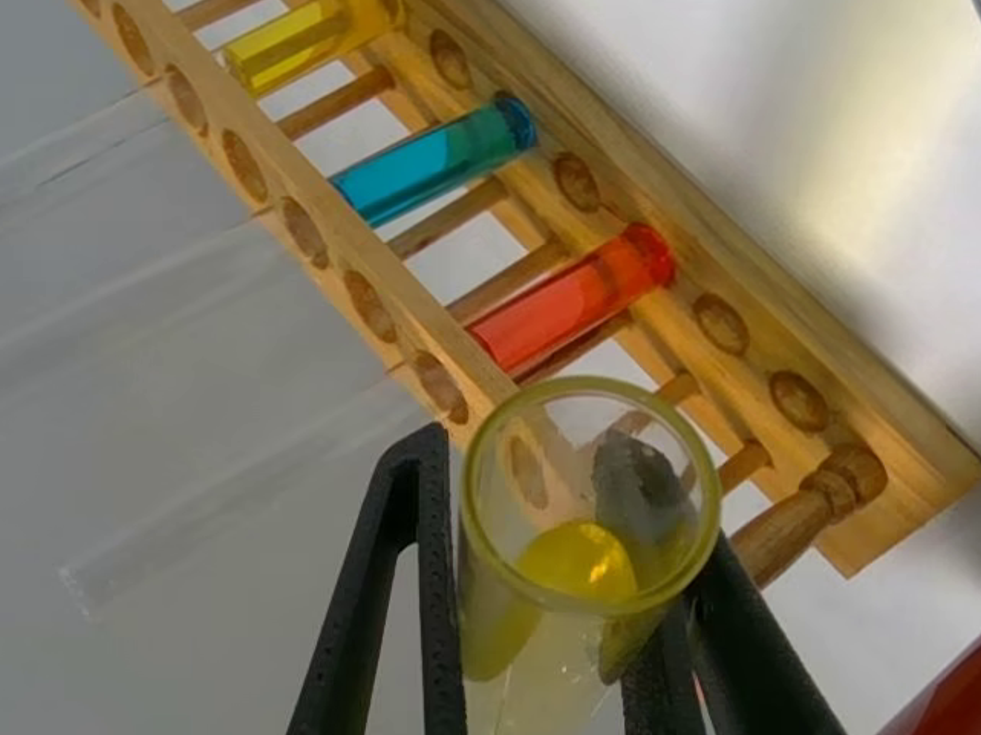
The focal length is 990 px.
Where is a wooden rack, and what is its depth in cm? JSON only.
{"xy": [827, 431], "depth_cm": 25.7}
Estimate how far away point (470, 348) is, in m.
0.240
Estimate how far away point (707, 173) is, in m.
0.256
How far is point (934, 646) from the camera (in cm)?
29.9
